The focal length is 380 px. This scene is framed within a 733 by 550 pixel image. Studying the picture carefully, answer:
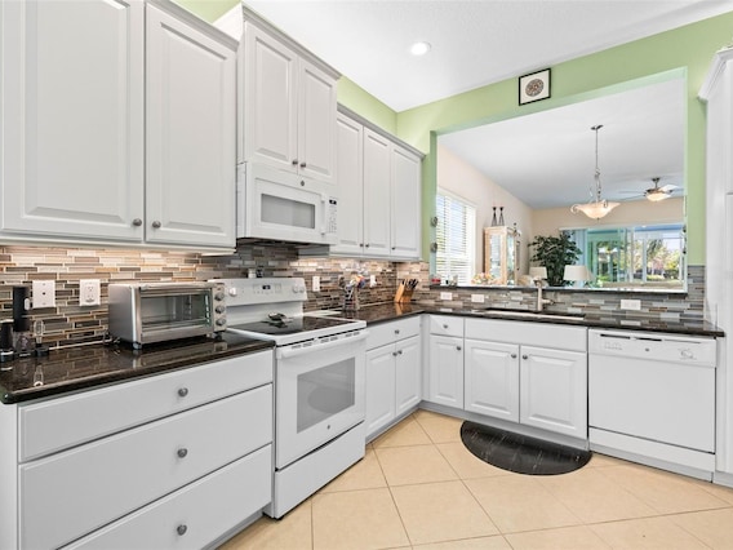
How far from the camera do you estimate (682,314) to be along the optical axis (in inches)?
104

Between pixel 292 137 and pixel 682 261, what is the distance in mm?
2797

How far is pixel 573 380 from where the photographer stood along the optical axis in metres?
2.57

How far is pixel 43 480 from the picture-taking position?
107cm

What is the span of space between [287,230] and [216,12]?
1.38 meters

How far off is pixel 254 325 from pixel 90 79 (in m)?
1.36

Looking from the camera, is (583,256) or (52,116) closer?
(52,116)

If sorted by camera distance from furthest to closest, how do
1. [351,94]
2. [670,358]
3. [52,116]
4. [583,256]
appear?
[583,256], [351,94], [670,358], [52,116]

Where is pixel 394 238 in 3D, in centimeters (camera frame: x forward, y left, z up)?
(338, -25, 33)

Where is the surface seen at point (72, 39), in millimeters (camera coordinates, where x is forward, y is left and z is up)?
(1371, 1093, 876)

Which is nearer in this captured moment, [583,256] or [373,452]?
[373,452]

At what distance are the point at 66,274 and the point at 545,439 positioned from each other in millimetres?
3065

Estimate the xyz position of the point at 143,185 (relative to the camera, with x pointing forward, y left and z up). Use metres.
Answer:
(1.59, 0.96, 0.38)

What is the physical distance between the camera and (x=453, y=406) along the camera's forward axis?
3059 millimetres

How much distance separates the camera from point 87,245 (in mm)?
1458

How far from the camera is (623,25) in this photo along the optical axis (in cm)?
264

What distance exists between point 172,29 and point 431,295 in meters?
2.90

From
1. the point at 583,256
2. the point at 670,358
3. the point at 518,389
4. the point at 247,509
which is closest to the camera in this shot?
the point at 247,509

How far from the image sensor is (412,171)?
366 centimetres

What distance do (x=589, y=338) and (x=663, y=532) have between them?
1067 millimetres

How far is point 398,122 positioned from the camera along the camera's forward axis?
3.96 meters

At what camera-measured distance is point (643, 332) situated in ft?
7.69

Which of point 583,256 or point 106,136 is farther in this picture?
point 583,256
